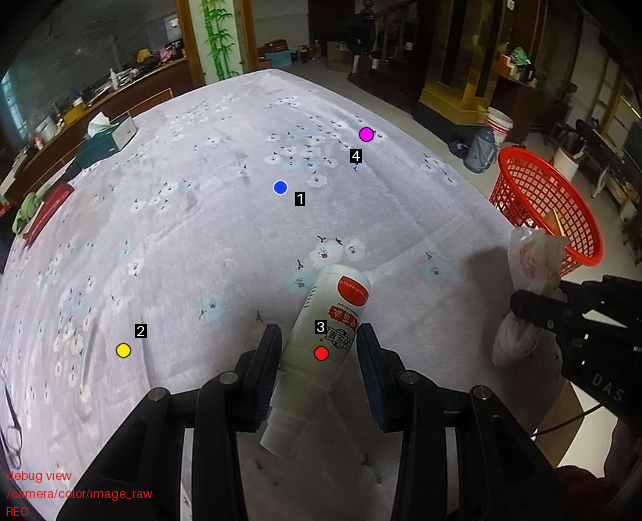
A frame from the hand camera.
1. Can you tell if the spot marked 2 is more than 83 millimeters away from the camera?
Yes
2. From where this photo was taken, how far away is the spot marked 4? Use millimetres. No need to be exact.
About 286 millimeters
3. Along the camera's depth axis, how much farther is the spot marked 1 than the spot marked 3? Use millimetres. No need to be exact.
About 138 millimeters
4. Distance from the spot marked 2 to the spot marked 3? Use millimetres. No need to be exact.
About 176 millimeters
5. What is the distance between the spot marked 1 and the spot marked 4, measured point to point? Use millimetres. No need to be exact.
About 145 millimeters
